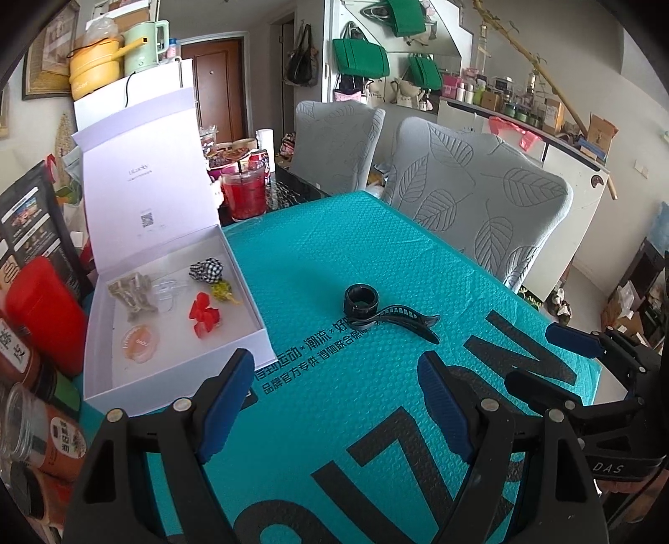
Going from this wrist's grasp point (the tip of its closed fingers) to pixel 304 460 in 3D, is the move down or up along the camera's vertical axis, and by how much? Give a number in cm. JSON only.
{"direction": "down", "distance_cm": 12.2}

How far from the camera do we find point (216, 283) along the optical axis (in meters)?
0.304

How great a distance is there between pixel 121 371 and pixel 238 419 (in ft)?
0.567

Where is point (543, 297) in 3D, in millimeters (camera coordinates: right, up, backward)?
(1338, -93, -1224)

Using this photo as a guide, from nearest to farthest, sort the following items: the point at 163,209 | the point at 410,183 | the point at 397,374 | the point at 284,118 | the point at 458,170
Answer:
the point at 397,374
the point at 163,209
the point at 458,170
the point at 410,183
the point at 284,118

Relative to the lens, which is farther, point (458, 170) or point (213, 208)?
point (458, 170)

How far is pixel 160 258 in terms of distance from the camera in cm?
32.7

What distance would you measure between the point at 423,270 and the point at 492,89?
5.286 ft

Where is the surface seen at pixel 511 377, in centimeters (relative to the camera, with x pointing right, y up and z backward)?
(10.3, -5.5, -11.6)

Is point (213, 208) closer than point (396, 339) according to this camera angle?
No

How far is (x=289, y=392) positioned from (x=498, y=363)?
0.244 meters

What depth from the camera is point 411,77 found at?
1.702 metres

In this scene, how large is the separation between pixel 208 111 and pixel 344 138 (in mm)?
3334

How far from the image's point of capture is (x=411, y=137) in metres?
0.523

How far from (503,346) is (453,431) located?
26.8 cm

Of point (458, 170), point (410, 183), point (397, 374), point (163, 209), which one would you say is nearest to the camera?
point (397, 374)

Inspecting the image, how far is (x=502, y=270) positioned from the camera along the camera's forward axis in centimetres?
45.3

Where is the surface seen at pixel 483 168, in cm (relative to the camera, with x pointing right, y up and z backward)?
(33.3, 25.5, -45.8)

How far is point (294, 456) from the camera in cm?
18.9

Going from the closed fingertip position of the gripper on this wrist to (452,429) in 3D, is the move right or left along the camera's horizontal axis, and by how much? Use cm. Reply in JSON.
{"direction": "right", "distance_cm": 4.1}

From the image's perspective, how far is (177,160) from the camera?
31.2 cm

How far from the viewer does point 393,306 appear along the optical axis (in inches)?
11.52

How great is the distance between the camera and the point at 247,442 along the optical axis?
0.195 meters

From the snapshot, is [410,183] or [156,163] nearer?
[156,163]

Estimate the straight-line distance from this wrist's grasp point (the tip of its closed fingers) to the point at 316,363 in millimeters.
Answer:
141

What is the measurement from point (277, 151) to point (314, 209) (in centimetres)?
301.9

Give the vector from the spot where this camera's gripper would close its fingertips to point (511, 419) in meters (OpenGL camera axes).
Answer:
(0.057, -0.009, 0.072)
